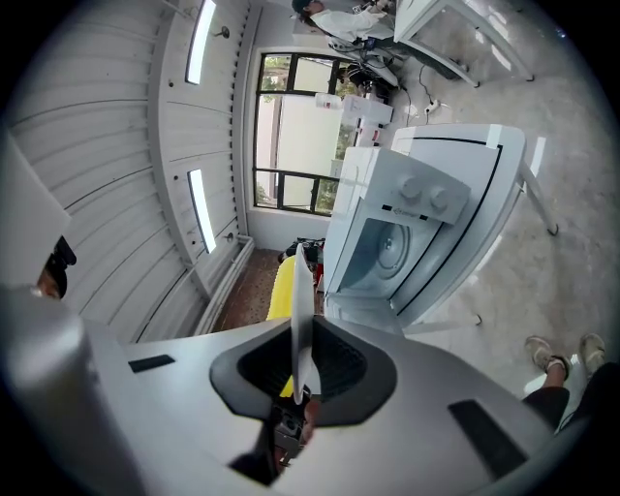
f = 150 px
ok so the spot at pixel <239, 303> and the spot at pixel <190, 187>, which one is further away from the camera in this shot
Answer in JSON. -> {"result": "spot at pixel <239, 303>"}
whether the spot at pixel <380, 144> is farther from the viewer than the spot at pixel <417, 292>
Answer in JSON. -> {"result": true}
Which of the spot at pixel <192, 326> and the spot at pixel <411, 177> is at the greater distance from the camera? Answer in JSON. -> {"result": "spot at pixel <192, 326>"}
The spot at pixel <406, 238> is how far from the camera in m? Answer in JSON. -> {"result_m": 0.40}
